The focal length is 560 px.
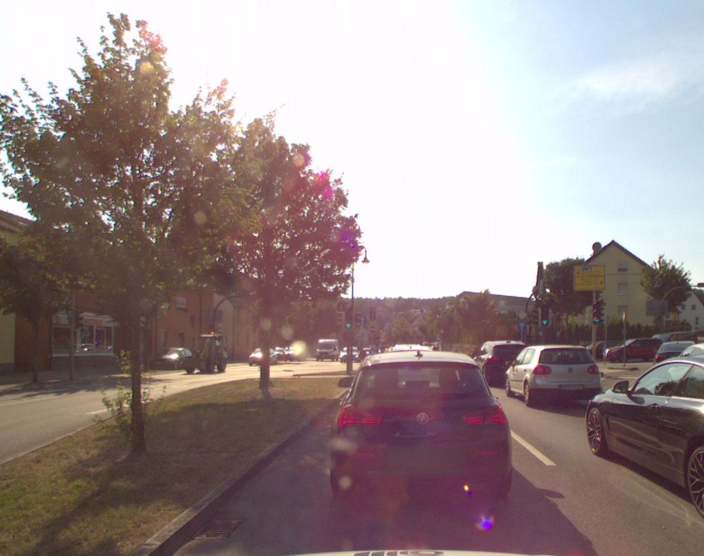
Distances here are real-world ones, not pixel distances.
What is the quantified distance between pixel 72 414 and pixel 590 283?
2341 cm

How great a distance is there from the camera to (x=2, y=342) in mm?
28398

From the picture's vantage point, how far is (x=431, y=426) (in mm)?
4816

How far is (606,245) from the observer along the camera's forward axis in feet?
223

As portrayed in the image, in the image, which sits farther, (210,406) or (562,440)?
(210,406)

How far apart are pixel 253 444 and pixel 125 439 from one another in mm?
2140

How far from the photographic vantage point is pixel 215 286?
55.1 ft

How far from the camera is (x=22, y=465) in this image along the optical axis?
6.73 m

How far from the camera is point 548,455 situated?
708 centimetres

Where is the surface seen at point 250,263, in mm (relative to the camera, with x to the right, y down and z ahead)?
(-2840, -350, 16331)

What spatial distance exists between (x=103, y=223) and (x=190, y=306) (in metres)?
47.0

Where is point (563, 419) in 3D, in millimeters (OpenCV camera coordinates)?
(4139, 2708, 10335)

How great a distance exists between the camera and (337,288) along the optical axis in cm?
1698

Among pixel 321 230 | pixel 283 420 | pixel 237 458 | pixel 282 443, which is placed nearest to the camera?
pixel 237 458

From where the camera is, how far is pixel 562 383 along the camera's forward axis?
39.7 ft

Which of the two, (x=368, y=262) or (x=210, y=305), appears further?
(x=210, y=305)

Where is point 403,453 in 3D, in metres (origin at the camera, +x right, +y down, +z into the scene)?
(0.46, 1.52, 4.71)

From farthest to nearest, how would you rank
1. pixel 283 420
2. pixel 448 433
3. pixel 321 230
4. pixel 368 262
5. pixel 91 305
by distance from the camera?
pixel 91 305, pixel 368 262, pixel 321 230, pixel 283 420, pixel 448 433

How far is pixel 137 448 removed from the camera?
705cm

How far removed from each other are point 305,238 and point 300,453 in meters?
8.81

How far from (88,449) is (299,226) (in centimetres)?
920

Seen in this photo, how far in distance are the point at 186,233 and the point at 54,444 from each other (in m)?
4.06

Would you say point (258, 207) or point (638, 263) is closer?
point (258, 207)
